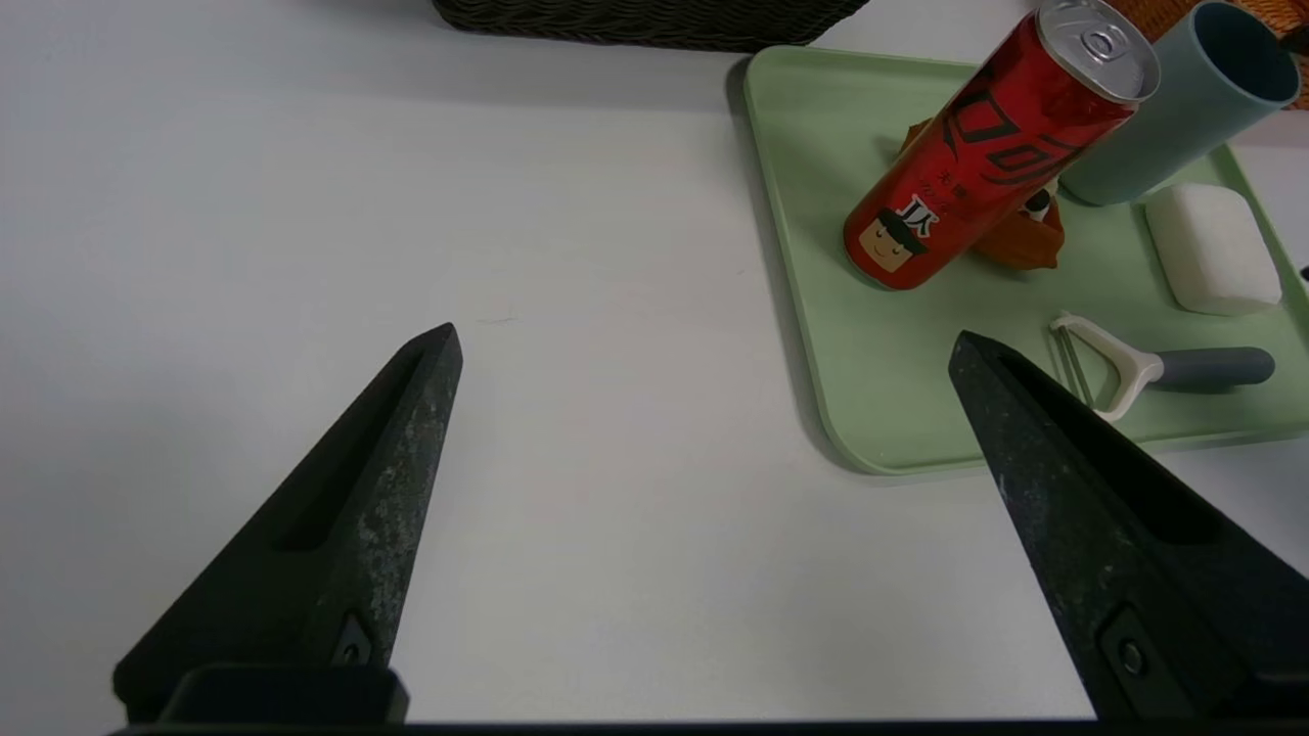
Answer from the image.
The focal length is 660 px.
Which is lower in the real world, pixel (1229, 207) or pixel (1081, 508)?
Pixel (1229, 207)
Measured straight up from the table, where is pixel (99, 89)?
About 0.0cm
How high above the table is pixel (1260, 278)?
About 2.7cm
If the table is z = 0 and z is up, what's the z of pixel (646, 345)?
About 0.0cm
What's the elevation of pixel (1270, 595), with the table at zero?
About 22.8cm
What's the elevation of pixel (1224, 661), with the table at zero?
About 22.8cm
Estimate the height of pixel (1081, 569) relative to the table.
About 20.8cm
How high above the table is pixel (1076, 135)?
About 12.8cm
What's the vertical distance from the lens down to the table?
About 28.5cm
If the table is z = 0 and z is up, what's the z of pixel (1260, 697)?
About 22.8cm
